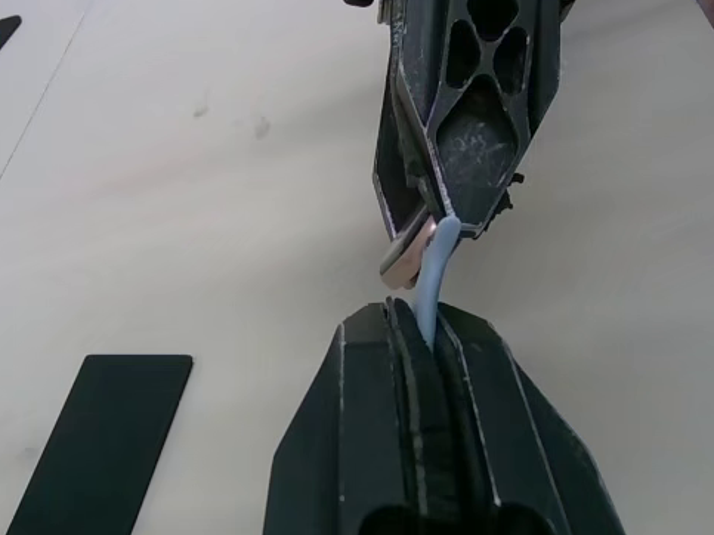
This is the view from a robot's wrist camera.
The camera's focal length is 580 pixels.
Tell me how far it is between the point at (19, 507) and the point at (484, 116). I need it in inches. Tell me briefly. About 8.2 inches apart.
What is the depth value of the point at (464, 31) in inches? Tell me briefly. 3.7 inches, roughly.
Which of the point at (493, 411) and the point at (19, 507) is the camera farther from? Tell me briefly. The point at (19, 507) is deeper.
